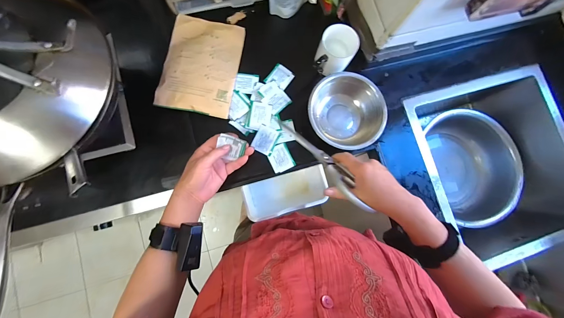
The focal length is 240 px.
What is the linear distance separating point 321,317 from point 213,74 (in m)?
0.489

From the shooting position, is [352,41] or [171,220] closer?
[171,220]

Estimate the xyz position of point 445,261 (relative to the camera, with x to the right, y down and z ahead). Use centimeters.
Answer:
(23.5, 14.8, 34.5)

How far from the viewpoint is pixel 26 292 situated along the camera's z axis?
3.649 ft

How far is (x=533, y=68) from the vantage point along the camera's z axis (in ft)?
2.088

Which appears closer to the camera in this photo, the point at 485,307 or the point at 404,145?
the point at 485,307

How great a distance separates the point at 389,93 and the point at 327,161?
0.339 metres

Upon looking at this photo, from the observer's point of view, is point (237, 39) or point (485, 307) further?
point (237, 39)

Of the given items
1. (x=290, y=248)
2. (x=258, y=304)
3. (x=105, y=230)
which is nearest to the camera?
(x=258, y=304)

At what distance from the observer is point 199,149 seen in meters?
0.429

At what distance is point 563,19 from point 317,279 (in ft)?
2.987

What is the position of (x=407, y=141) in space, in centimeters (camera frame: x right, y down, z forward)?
(30.4, -4.2, 58.1)

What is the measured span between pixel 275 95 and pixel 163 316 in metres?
0.454

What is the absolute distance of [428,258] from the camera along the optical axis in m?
0.359

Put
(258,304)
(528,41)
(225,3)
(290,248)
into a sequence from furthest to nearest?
(528,41), (225,3), (290,248), (258,304)

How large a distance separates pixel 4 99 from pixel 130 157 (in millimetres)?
216

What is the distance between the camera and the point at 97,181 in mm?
496

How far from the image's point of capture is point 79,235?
1139mm

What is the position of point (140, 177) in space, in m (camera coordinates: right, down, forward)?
(-0.308, 0.039, 0.521)

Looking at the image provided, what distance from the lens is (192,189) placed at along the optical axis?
0.408 m

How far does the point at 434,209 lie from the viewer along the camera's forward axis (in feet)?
1.861

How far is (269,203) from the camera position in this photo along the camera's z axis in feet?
2.164

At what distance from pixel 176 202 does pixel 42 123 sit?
0.218 metres
